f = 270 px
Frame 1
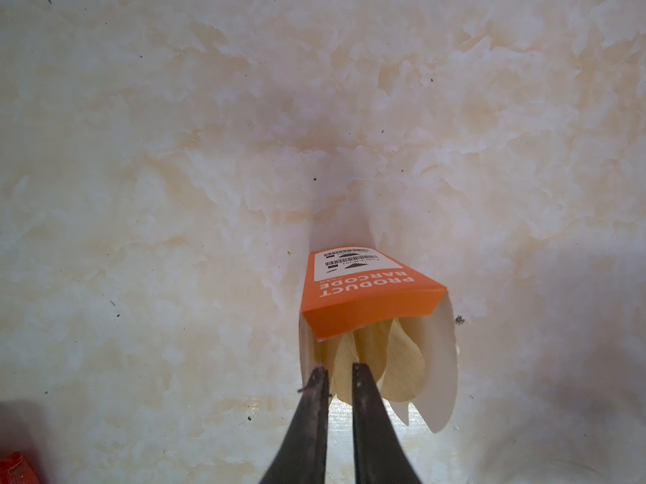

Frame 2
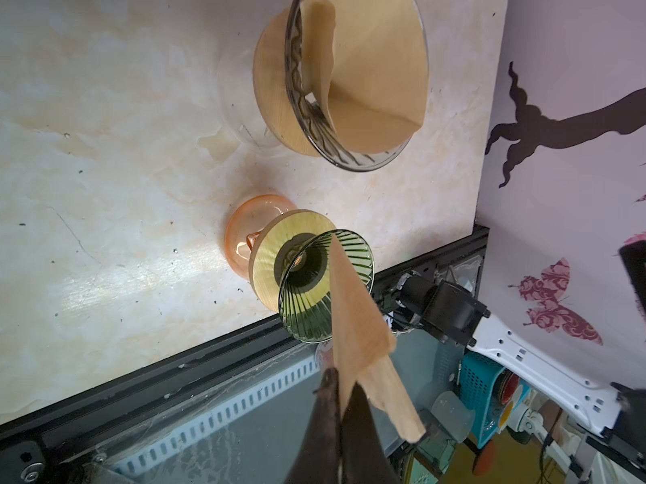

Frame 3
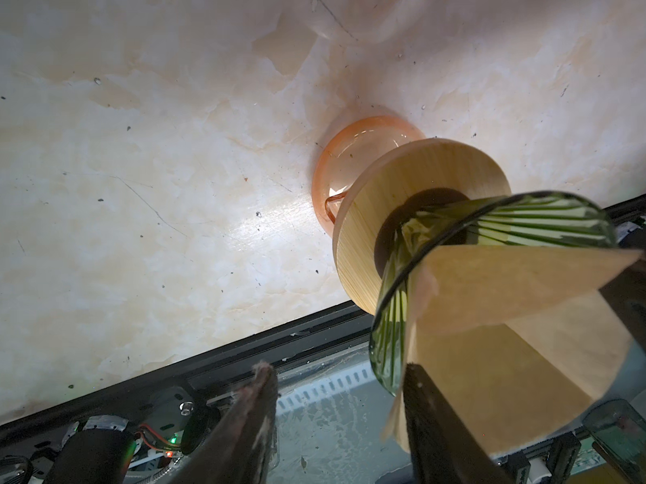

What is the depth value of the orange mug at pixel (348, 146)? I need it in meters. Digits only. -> 0.21
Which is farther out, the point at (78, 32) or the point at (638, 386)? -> point at (638, 386)
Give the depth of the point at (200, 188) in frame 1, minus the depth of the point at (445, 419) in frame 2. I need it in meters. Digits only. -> -0.52
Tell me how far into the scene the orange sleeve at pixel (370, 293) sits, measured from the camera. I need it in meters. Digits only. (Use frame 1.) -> 0.10
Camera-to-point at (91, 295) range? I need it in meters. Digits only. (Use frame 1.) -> 0.22
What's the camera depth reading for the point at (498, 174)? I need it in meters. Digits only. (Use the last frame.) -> 0.13
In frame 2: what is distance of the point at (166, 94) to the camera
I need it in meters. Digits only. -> 0.26
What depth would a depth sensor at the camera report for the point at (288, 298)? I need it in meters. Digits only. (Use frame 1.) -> 0.22
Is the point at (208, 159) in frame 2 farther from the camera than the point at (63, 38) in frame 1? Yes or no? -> yes
